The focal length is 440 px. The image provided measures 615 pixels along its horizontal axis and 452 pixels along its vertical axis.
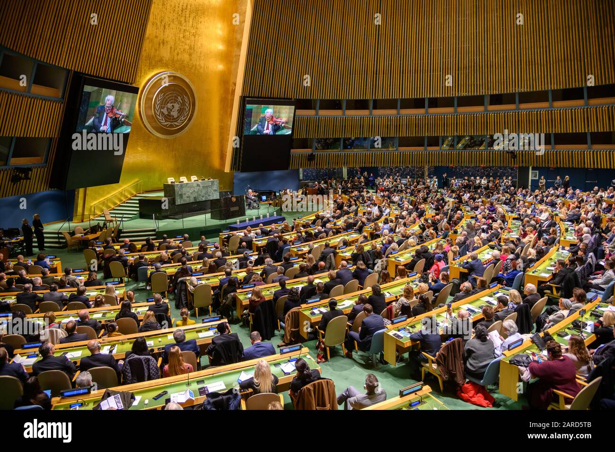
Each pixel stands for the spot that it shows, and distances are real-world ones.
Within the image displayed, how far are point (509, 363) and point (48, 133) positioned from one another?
630 inches

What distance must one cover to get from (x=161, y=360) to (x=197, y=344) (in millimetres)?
540

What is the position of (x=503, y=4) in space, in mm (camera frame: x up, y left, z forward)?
(12042, -10654, 23922)

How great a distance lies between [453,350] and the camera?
622 cm

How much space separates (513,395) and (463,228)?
934 centimetres

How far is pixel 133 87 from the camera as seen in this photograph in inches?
720

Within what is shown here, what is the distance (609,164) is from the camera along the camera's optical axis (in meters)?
22.6

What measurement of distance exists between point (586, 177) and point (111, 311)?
2566cm

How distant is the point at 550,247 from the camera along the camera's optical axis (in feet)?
40.4

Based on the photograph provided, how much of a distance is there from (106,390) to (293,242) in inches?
385

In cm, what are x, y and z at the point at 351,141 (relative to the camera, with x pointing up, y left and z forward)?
(551, -287, 2855)

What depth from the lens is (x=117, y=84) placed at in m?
17.3

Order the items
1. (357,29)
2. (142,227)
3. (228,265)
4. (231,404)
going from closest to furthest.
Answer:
(231,404) < (228,265) < (142,227) < (357,29)

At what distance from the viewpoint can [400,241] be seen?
46.0 feet

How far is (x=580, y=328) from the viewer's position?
640 cm

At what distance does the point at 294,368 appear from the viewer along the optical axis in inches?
227

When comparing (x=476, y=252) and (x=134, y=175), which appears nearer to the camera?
(x=476, y=252)

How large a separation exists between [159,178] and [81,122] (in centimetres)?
689

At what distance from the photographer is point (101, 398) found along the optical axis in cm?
493

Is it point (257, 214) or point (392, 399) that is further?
point (257, 214)

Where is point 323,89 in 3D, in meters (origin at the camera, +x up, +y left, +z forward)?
(8.24, -0.99, 26.58)

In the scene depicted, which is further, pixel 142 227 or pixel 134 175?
pixel 134 175

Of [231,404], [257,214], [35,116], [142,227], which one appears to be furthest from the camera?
[257,214]
